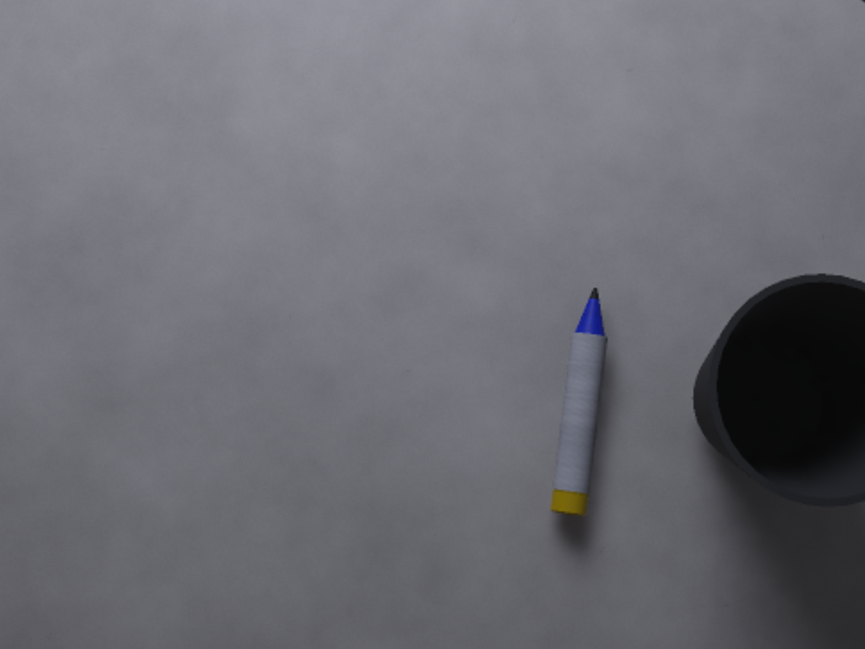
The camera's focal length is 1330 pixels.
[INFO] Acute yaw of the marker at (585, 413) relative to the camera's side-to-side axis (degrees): 82°
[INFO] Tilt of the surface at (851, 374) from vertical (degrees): 7°
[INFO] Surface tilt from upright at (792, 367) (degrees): 90°
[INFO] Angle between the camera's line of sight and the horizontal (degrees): 85°
